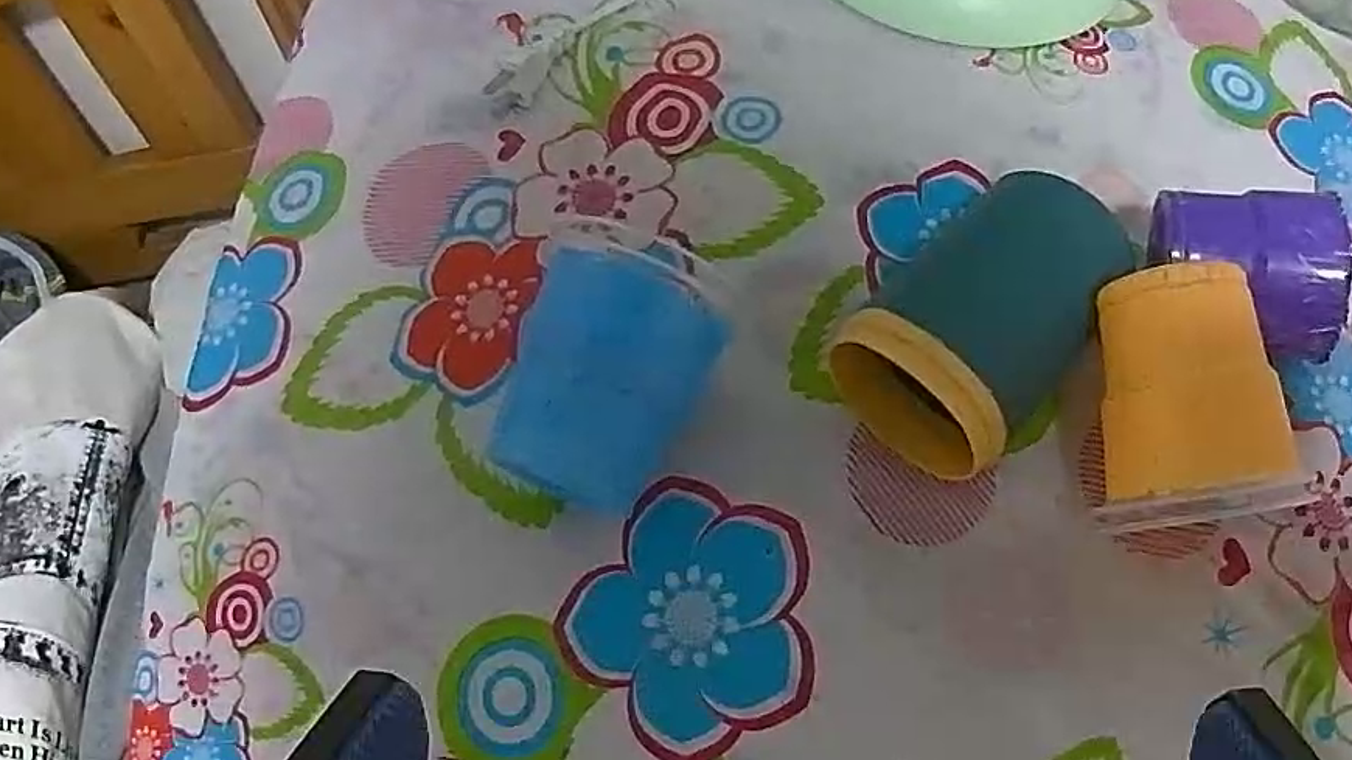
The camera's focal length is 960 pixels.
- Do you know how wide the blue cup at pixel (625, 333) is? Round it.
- 6cm.
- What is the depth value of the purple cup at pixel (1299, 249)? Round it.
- 31cm.
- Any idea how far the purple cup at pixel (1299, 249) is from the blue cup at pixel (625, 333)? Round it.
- 24cm.
